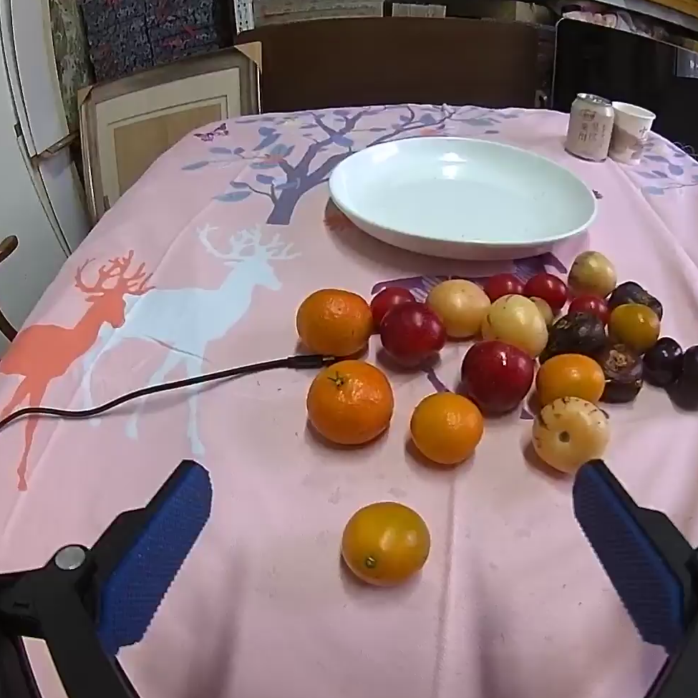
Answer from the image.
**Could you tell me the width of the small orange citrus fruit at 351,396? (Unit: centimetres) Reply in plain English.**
The small orange citrus fruit at 351,396 has a width of 4.4 cm.

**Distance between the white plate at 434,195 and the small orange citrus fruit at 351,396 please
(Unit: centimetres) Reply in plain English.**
Measured in 3D, the distance from the white plate at 434,195 to the small orange citrus fruit at 351,396 is 28.6 cm.

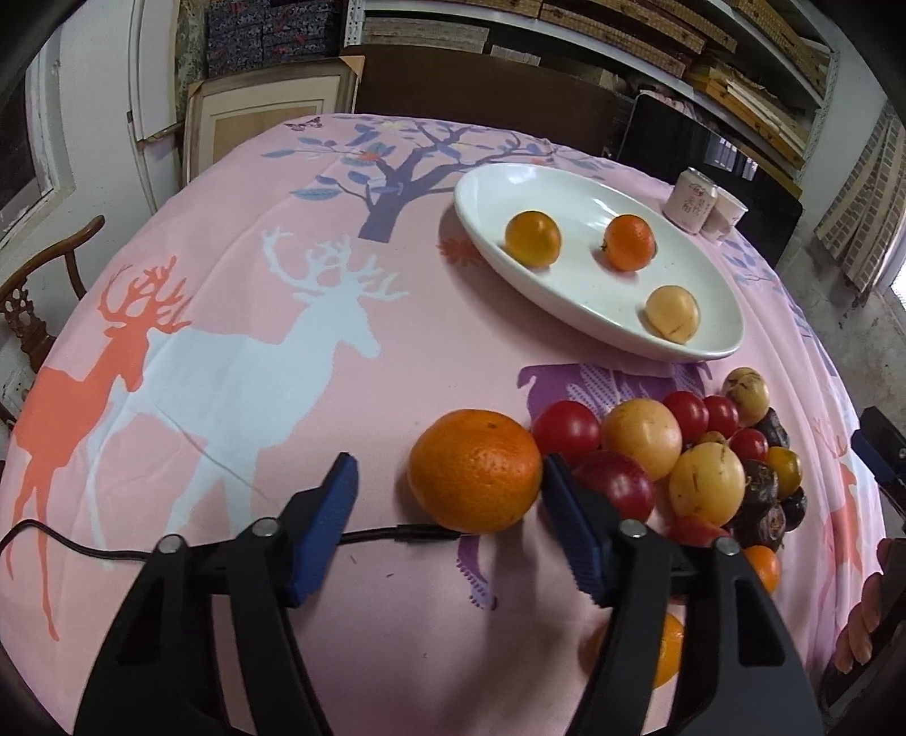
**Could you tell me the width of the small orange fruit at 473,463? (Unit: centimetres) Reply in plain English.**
The small orange fruit at 473,463 has a width of 4.4 cm.

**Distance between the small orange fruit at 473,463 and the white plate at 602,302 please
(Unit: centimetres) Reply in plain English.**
Measured in 3D, the distance from the small orange fruit at 473,463 to the white plate at 602,302 is 16.8 cm.

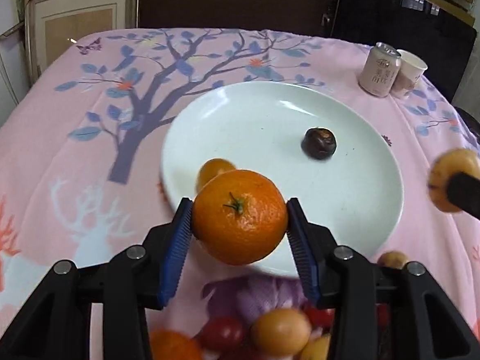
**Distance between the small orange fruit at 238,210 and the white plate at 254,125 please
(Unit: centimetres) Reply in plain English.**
Measured in 3D, the distance from the small orange fruit at 238,210 to the white plate at 254,125 is 21.9 cm.

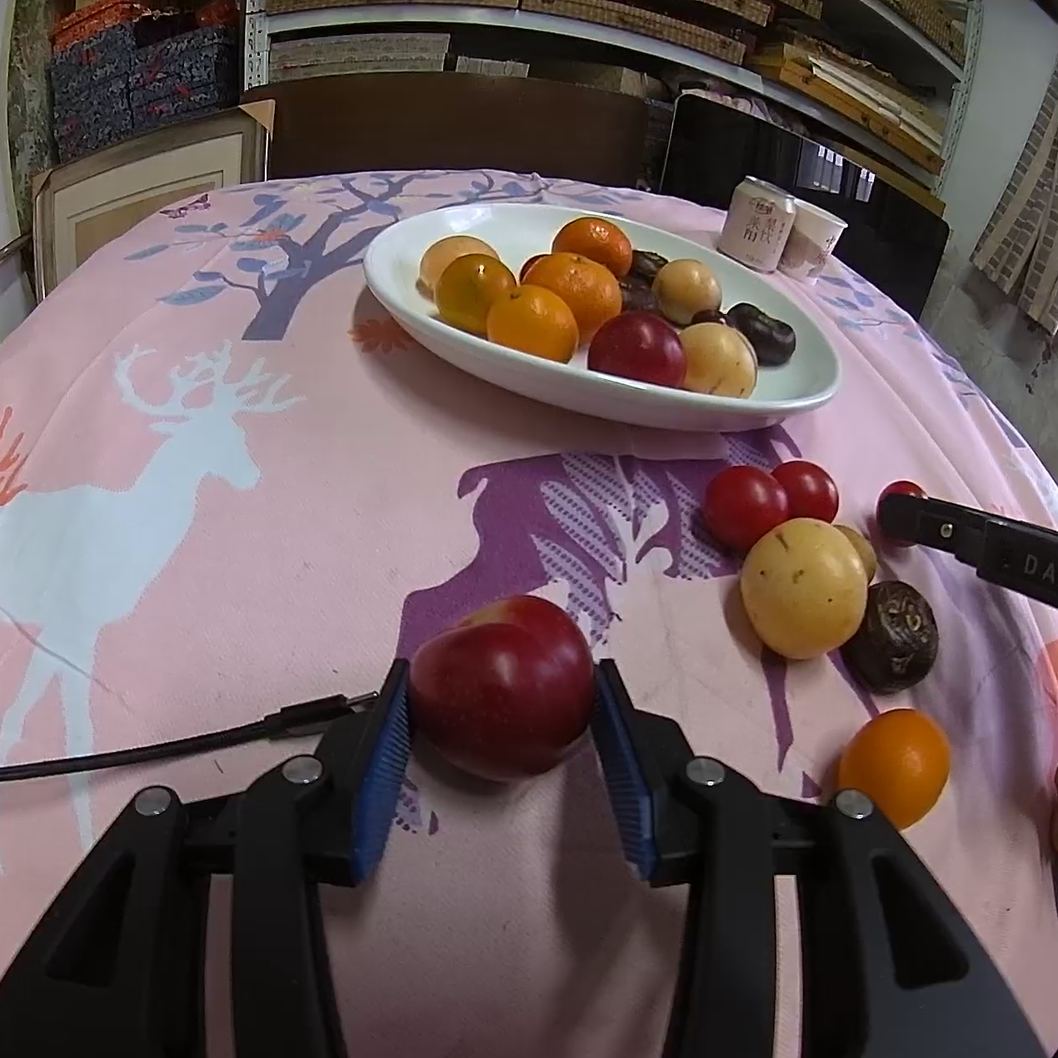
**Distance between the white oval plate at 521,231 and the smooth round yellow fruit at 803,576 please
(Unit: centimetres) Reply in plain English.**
Measured in 3D, the distance from the white oval plate at 521,231 to the smooth round yellow fruit at 803,576 is 29.4 cm.

